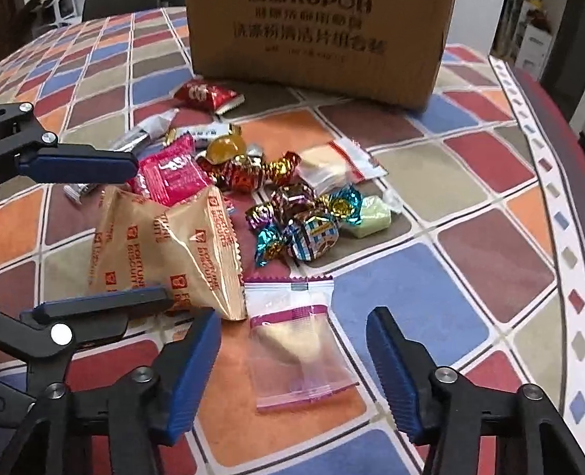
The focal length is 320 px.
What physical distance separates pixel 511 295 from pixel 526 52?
11.492ft

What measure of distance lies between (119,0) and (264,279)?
3.384ft

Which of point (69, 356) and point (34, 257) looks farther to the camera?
point (34, 257)

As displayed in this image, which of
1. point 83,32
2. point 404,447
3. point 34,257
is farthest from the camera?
point 83,32

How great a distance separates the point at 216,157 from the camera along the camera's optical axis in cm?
19.0

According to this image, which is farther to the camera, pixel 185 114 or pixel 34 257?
pixel 185 114

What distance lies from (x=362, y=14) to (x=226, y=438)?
27.9cm

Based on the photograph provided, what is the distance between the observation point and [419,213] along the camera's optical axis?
0.183m

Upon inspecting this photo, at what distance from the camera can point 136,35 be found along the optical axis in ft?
1.426

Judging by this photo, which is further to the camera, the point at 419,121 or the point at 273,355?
the point at 419,121

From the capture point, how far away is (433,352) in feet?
0.432

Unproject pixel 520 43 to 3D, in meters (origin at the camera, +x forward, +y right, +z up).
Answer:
(2.105, 2.295, 1.917)

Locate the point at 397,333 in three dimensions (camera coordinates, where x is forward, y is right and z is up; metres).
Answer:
(0.099, 0.035, -0.033)

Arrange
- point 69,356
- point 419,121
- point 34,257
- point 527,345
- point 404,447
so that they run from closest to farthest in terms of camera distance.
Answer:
point 69,356, point 404,447, point 527,345, point 34,257, point 419,121

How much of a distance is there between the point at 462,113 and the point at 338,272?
22.8 cm

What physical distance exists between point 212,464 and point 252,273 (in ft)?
0.309

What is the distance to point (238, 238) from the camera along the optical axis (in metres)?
0.170

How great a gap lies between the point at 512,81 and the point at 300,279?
0.463m

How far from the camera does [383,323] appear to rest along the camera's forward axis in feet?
0.351

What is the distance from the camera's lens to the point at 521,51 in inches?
84.03

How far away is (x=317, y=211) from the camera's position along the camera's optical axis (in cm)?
15.8

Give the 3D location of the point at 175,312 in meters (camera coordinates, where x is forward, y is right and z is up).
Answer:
(0.142, -0.056, -0.036)

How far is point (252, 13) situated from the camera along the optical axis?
21.9cm
